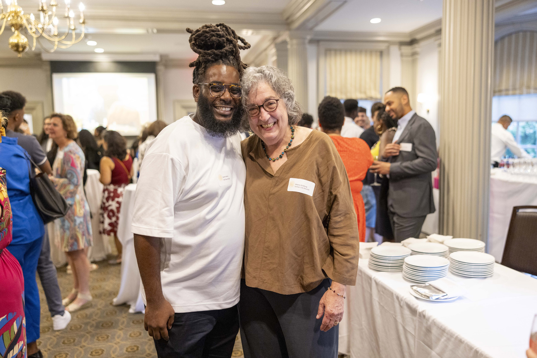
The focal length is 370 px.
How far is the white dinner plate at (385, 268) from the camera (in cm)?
168.6
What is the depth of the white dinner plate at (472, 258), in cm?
160.4
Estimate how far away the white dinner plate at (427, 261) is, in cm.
158.4
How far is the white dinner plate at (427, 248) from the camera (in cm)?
178.4
